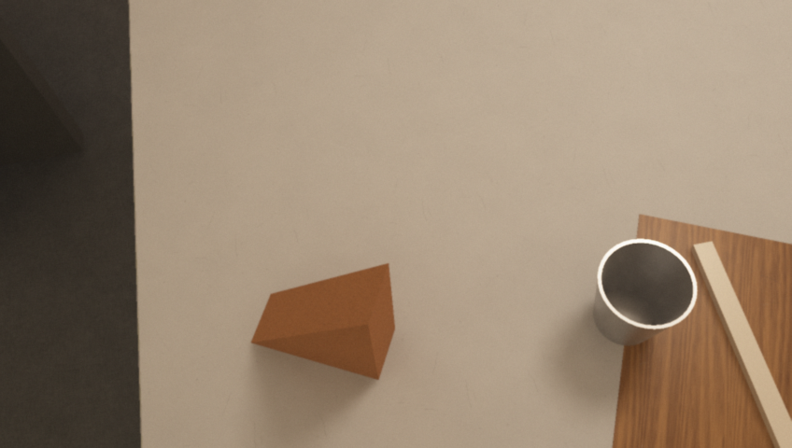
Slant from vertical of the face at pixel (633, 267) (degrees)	9
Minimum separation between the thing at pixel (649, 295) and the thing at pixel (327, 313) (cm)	19.5
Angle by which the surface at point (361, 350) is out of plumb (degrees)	0
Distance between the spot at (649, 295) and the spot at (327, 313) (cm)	34.0
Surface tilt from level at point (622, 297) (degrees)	0
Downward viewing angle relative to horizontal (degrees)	62
